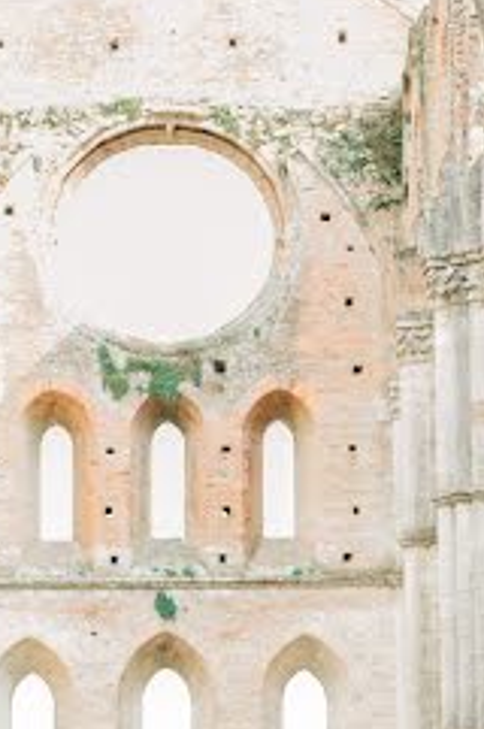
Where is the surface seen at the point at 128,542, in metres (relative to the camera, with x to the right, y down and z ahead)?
(-1.50, 2.36, 32.98)

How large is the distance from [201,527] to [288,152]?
17.2ft

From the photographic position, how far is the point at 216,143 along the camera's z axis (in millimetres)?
34565

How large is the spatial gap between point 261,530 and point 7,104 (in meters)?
6.83

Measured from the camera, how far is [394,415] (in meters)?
32.6

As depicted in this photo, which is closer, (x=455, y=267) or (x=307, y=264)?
(x=455, y=267)

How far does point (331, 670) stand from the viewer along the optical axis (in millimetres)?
32781

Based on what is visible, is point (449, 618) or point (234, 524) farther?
point (234, 524)

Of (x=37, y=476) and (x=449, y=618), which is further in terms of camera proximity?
(x=37, y=476)

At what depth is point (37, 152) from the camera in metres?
34.2

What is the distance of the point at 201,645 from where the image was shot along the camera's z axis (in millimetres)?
32635

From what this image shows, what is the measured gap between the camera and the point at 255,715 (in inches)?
1275

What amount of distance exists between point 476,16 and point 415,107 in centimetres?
600

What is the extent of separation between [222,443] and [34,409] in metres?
2.62

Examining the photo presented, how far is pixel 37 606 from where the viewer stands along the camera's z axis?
32.7 metres

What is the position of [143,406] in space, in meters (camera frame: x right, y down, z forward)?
(-1.32, 0.57, 33.43)

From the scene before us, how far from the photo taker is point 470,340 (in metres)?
27.2

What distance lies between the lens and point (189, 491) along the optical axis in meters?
33.4

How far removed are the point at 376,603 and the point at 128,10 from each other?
8948mm

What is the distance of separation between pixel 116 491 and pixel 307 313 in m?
3.50

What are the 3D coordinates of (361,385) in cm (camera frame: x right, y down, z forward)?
(159, 29, 3333)
